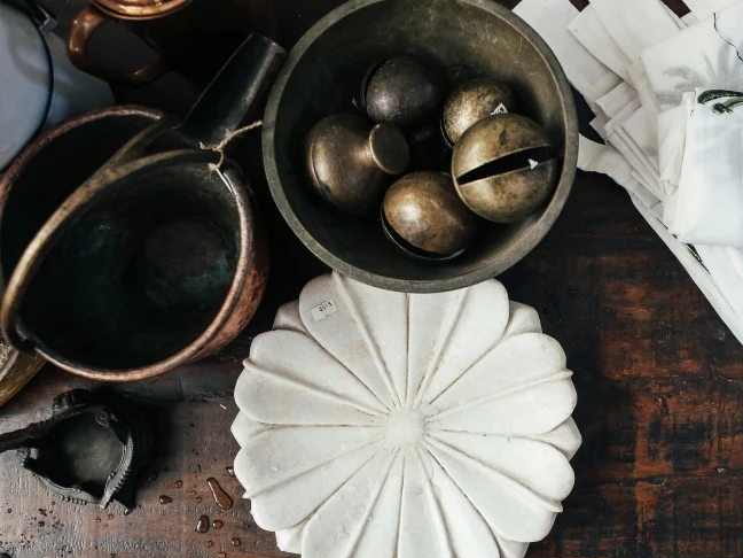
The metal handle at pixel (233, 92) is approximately 3.4 cm in width.
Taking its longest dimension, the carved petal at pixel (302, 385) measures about 11.7 cm.
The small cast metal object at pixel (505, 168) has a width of 7.1 cm.
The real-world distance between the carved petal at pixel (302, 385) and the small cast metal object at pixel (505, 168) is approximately 23.9 cm.
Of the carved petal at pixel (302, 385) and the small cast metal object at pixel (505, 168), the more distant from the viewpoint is the carved petal.
